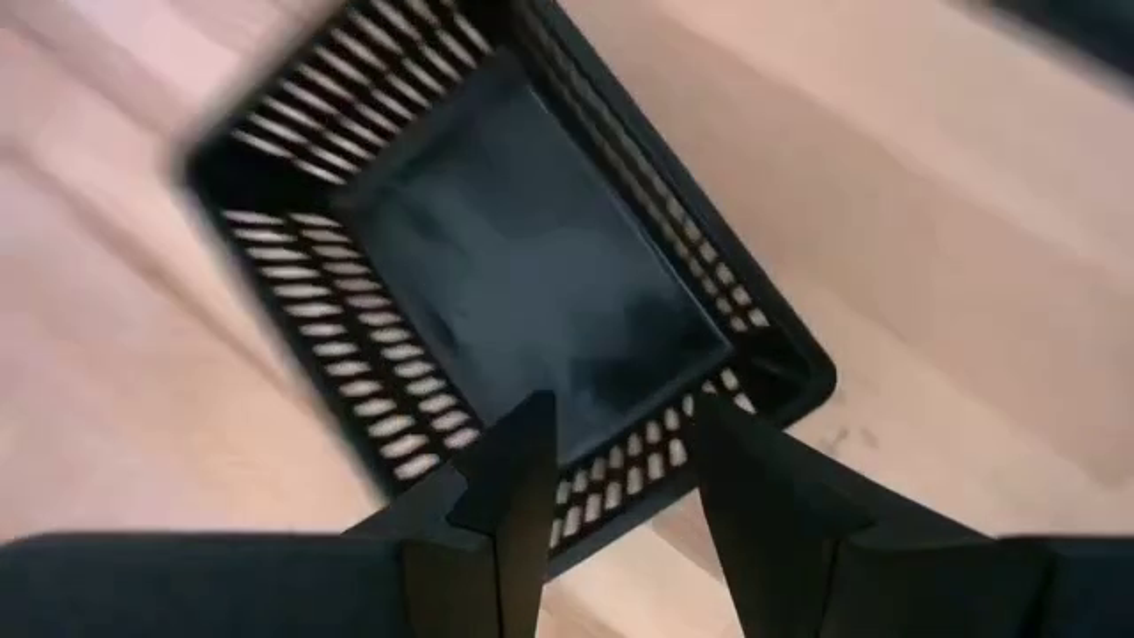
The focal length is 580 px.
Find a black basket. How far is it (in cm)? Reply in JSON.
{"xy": [489, 256], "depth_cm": 20.0}
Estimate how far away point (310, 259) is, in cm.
18.4
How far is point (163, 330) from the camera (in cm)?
22.9
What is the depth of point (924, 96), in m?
0.172
